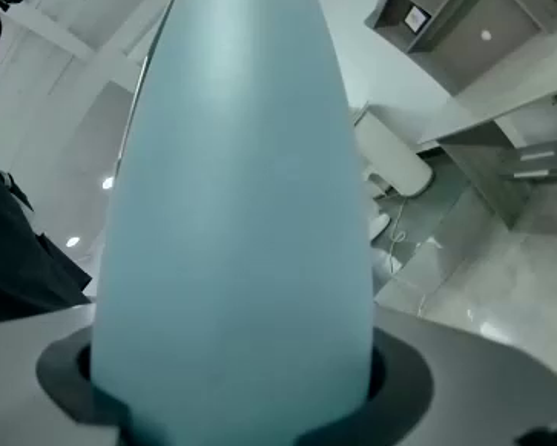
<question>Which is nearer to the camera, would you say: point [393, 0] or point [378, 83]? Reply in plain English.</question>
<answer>Comparing point [393, 0] and point [378, 83], the smaller distance from the camera belongs to point [393, 0].</answer>
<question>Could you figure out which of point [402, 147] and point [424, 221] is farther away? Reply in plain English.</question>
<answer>Comparing point [424, 221] and point [402, 147], the more distant object is point [402, 147].</answer>
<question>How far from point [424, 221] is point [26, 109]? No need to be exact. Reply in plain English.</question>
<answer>Point [26, 109] and point [424, 221] are 3.2 metres apart.</answer>
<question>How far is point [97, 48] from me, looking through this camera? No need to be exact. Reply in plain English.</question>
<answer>Point [97, 48] appears at a camera distance of 1.1 metres.</answer>
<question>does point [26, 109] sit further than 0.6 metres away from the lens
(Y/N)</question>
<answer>Y</answer>
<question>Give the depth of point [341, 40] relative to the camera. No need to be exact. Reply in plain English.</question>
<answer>From the lens, point [341, 40] is about 1.4 metres away.</answer>
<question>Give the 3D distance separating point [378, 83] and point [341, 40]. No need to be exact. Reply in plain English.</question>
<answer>The actual distance between point [378, 83] and point [341, 40] is close to 0.5 metres.</answer>
